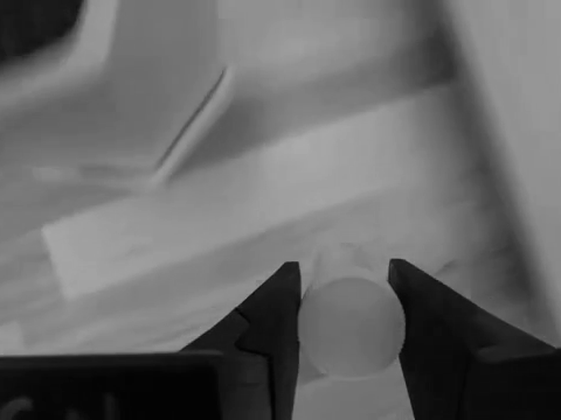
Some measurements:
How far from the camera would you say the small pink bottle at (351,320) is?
about 3 inches
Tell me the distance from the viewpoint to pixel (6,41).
about 3 inches
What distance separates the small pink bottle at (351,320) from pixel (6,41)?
about 4 inches
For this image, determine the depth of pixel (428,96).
about 8 inches
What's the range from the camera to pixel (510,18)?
about 6 inches
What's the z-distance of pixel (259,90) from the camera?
about 8 inches
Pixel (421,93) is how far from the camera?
about 8 inches
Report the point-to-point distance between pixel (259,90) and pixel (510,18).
about 5 inches
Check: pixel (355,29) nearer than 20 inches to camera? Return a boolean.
true
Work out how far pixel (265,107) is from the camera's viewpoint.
about 8 inches
